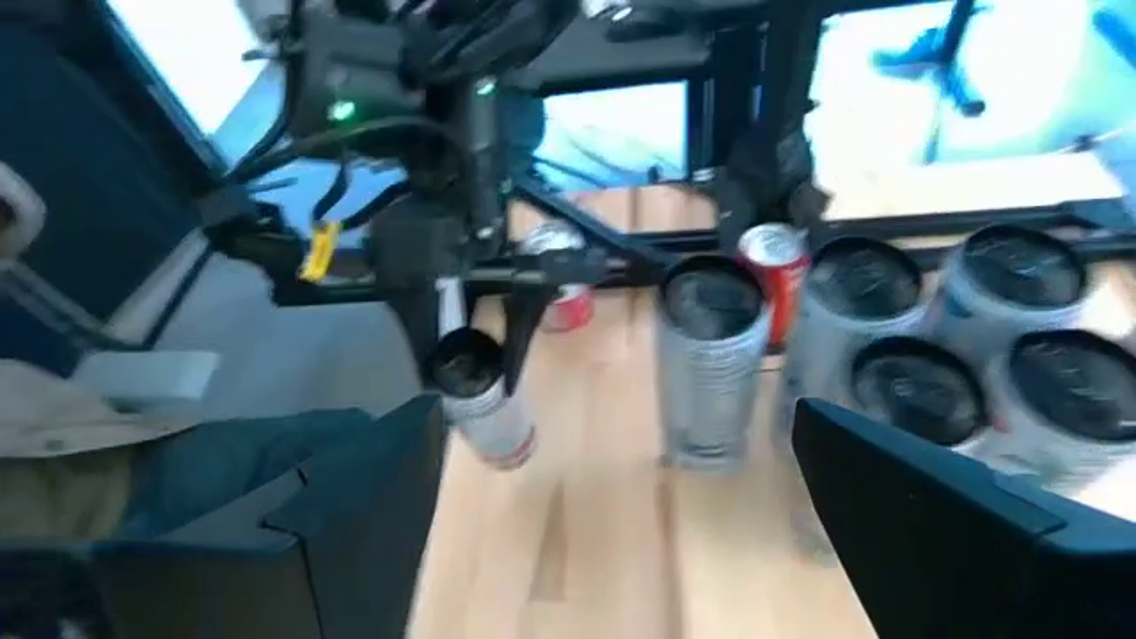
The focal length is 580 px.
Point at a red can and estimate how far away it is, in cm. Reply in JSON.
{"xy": [771, 247], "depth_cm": 53.5}
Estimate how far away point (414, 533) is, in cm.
9.0
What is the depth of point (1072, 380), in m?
0.226
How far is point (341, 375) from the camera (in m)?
1.743
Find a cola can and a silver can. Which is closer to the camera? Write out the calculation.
Cola can: at (487, 414), depth ≈ 38.2 cm
Silver can: at (712, 318), depth ≈ 27.3 cm
Depths: 27.3 < 38.2
Closer to the camera: silver can
